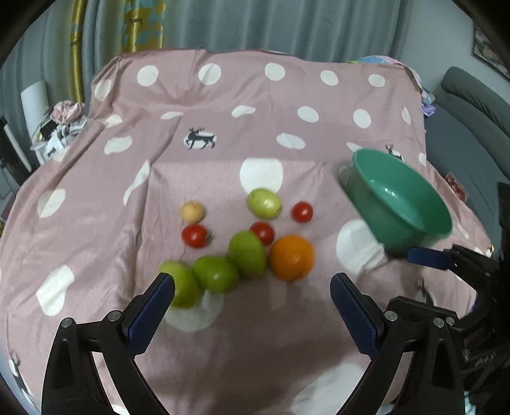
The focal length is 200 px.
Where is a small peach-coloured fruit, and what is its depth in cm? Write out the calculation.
Position in the image: (192, 212)
Opposite edges: (180, 214), (205, 210)
Size in the image = √((205 − 180)² + (214 − 210)²) = 25 px
True size ≈ 2.9 cm
Depth = focal length × true size / size in the image = 200 × 2.9 / 25 = 23.2 cm
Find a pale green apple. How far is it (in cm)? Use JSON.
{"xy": [265, 203], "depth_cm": 23.5}
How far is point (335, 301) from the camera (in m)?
0.10
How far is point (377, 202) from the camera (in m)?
0.20
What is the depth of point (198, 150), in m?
0.34
